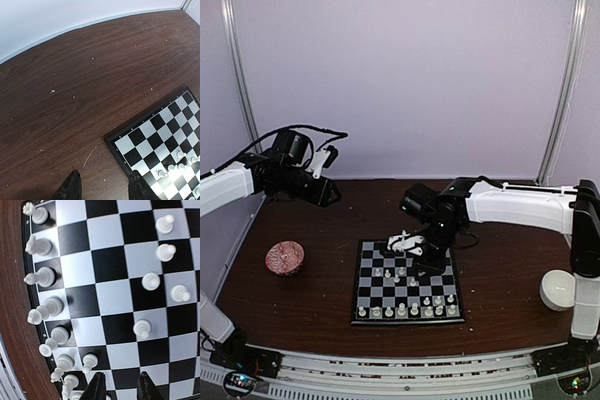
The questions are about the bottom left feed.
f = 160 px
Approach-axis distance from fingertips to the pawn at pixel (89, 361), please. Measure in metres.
Approx. 0.048 metres.

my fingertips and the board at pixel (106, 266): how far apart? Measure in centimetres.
Approx. 9.6 centimetres.

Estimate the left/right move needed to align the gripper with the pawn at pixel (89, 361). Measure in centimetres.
3.2 centimetres left.

